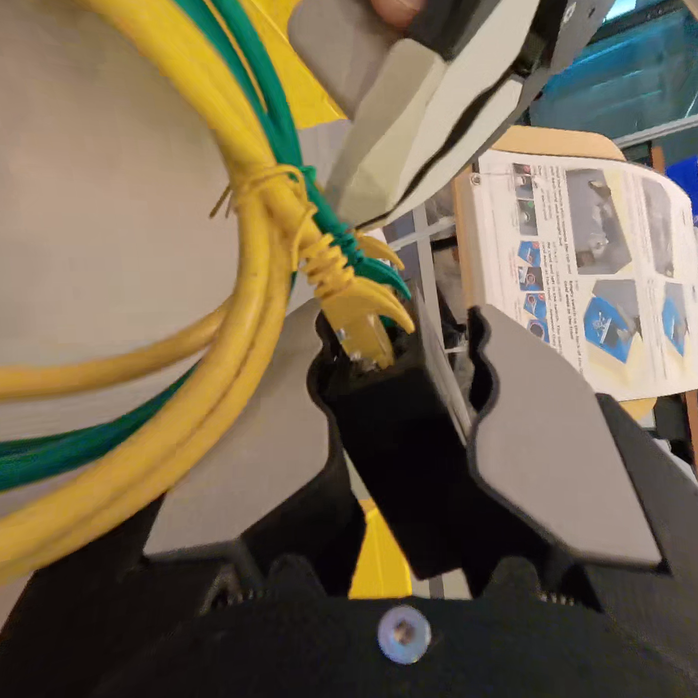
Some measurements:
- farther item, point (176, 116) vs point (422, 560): point (176, 116)
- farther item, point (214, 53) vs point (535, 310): point (535, 310)
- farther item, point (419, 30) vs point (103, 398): point (103, 398)
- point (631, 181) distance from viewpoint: 0.48 metres
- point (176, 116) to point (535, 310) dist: 0.37 metres
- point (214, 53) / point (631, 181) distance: 0.57 metres
